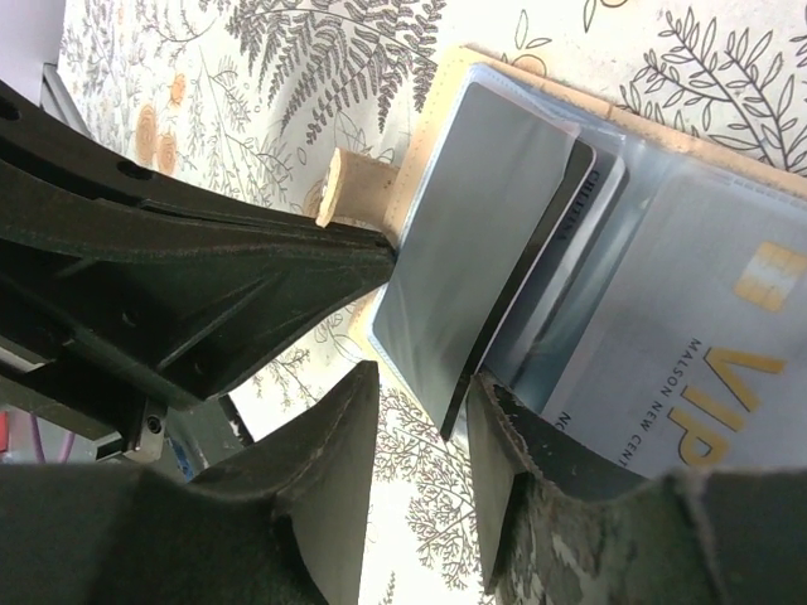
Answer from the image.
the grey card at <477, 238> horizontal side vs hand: right
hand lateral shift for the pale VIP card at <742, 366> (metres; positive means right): 0.061
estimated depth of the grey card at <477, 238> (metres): 0.149
